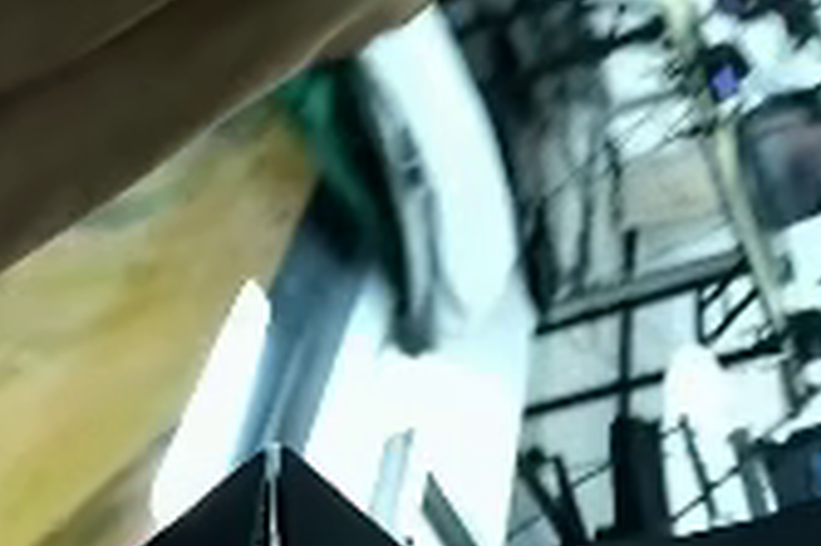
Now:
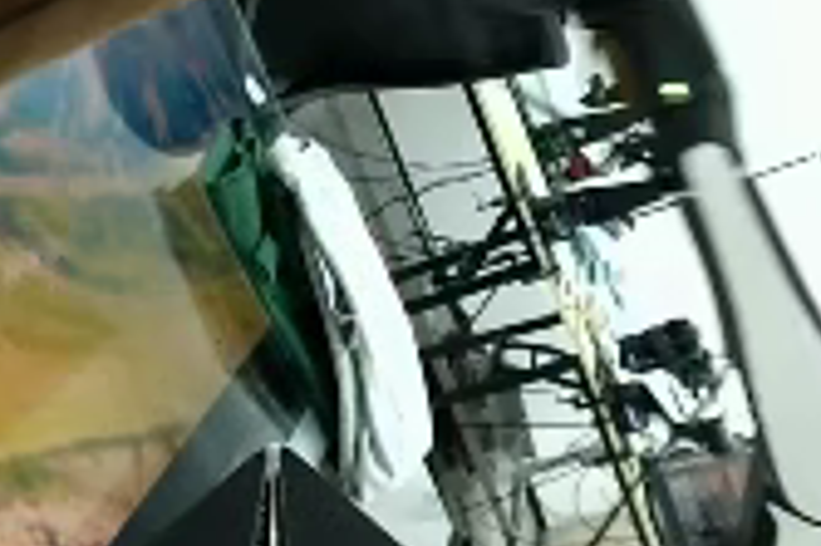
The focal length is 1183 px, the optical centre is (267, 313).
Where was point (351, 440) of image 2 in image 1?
[420, 292]
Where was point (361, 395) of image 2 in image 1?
[429, 246]
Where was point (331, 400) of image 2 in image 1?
[396, 249]
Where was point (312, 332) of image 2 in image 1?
[372, 177]
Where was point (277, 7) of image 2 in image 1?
out of view
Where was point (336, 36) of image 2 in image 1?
out of view
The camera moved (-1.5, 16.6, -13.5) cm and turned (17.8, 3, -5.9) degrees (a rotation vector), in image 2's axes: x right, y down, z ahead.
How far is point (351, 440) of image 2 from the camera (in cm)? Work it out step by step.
Same point in image 1: (420, 292)
Lens distortion: small
With the camera's turn undone = (420, 292) rotated by (-17.8, -3, 5.9) degrees = (344, 682)
Parallax in y = 682 - 440 = 242 px
Pixels from centre = 682 - 313 = 369 px
Depth = (focal length × move down - pixels from centre × move ahead) / parallax = (1183 × 16.6 - 369 × (-13.5)) / 242 = (19637.8 - (-4981.5)) / 242 = 24619.3 / 242 = 101.7 cm
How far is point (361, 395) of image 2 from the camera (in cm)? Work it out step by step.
Same point in image 1: (429, 246)
Lens distortion: small
With the camera's turn undone = (429, 246) rotated by (-17.8, -3, 5.9) degrees = (357, 634)
Parallax in y = 634 - 395 = 239 px
Pixels from centre = 634 - 313 = 321 px
Depth = (focal length × move down - pixels from centre × move ahead) / parallax = (1183 × 16.6 - 321 × (-13.5)) / 239 = (19637.8 - (-4333.5)) / 239 = 23971.3 / 239 = 100.3 cm
